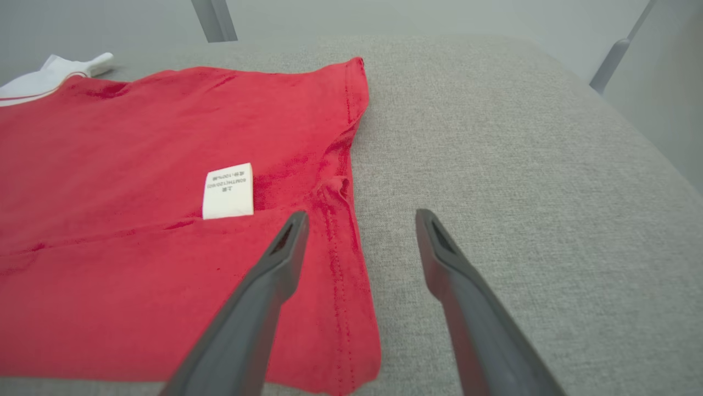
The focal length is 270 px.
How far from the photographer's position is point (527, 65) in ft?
0.962

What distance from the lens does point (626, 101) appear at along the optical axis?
30.21 inches

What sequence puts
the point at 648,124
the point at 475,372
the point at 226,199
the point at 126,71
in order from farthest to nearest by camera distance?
the point at 648,124, the point at 126,71, the point at 226,199, the point at 475,372

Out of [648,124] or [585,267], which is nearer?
[585,267]

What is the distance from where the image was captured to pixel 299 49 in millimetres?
307

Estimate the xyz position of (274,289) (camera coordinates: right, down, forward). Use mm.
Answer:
(-21, 25, 75)

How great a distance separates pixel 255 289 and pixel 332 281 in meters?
0.069

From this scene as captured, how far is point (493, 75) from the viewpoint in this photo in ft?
0.883

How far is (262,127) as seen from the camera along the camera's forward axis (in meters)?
0.207

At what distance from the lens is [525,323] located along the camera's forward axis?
0.418 ft

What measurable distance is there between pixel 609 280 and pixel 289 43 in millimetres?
364

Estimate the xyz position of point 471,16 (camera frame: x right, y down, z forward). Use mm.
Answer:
(272, -413, 602)

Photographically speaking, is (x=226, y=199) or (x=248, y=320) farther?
(x=226, y=199)

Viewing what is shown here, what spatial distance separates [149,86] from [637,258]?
1.239ft

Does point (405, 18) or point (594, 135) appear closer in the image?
point (594, 135)

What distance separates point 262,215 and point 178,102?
0.151 m

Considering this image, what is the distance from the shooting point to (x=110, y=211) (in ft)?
0.524

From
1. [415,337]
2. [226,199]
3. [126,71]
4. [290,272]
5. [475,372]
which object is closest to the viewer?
[475,372]

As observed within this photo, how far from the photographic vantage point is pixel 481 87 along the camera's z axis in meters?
0.253

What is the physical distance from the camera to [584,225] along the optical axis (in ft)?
0.521

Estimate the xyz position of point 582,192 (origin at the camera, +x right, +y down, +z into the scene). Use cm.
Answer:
(15.2, -0.4, 17.5)

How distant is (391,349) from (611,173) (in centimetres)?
19.8

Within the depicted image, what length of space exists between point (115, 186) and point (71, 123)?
0.104m
